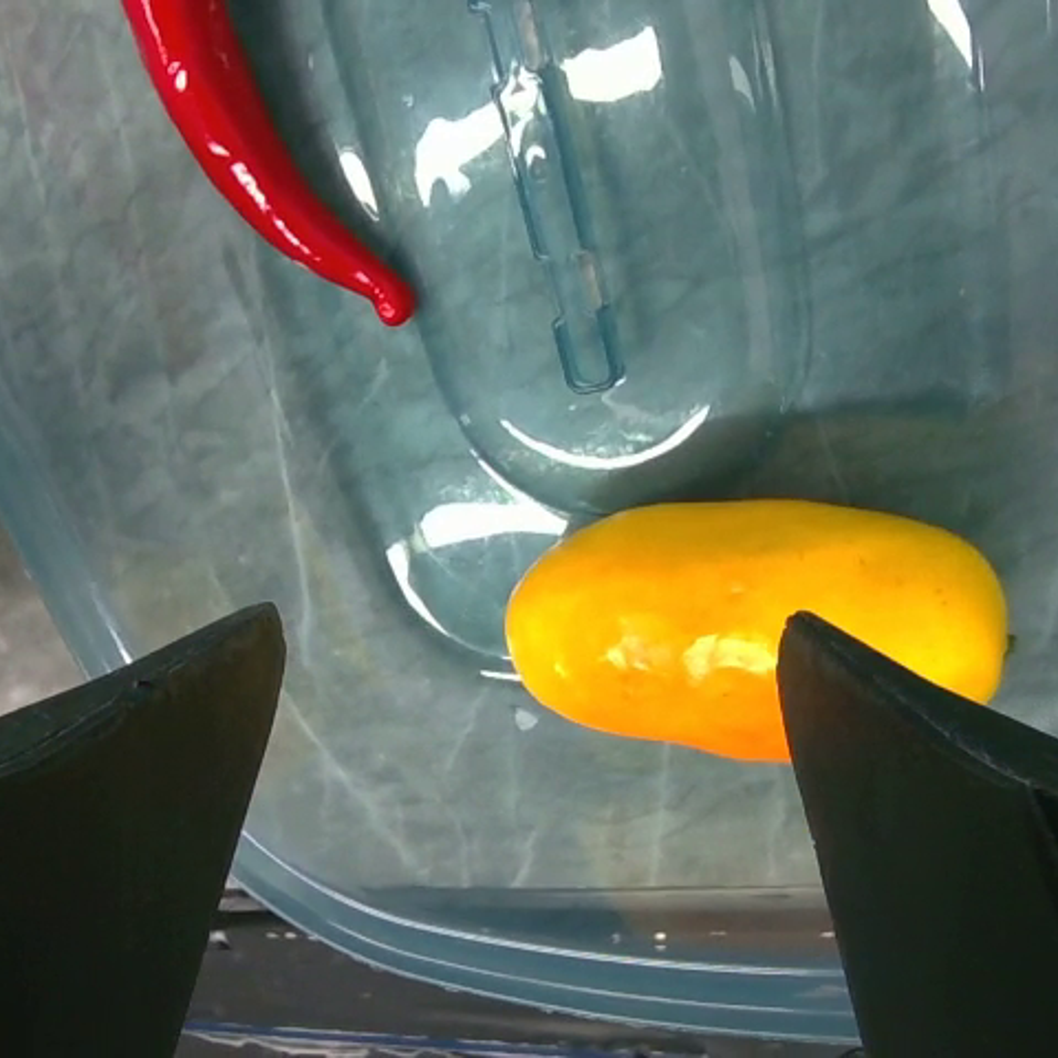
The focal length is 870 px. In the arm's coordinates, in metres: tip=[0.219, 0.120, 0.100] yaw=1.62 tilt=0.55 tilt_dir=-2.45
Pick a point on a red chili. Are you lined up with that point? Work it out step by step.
Red chili: at (241, 133)
Where the gripper would land: (658, 454)
Error right in the image ~ -0.098 m
Error up in the image ~ 0.078 m
Image right, in the arm's axes = (cos(yaw), sin(yaw)) = (cos(1.62), sin(1.62)) = (-0.049, 0.999)
Image up, in the arm's axes = (-sin(yaw), cos(yaw)) = (-0.999, -0.049)
Move = error right * image right + error up * image up = -0.098 * (-0.049, 0.999) + 0.078 * (-0.999, -0.049) = (-0.073, -0.102) m
Goal = tip + move = (0.219, 0.120) + (-0.073, -0.102) = (0.146, 0.018) m
Length of the move = sqrt((-0.073)**2 + (-0.102)**2) = 0.125 m
Lined up (within 0.02 m)? 0.125 >= 0.02, so no
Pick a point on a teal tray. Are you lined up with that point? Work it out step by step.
Teal tray: at (494, 937)
Where the gripper would land: (658, 454)
Error right in the image ~ -0.054 m
Error up in the image ~ -0.206 m
Image right, in the arm's axes = (cos(yaw), sin(yaw)) = (cos(1.62), sin(1.62)) = (-0.049, 0.999)
Image up, in the arm's axes = (-sin(yaw), cos(yaw)) = (-0.999, -0.049)
Move = error right * image right + error up * image up = -0.054 * (-0.049, 0.999) + (-0.206) * (-0.999, -0.049) = (0.208, -0.044) m
Goal = tip + move = (0.219, 0.120) + (0.208, -0.044) = (0.427, 0.076) m
Length of the move = sqrt(0.208**2 + (-0.044)**2) = 0.213 m
Lined up (within 0.02 m)? 0.213 >= 0.02, so no
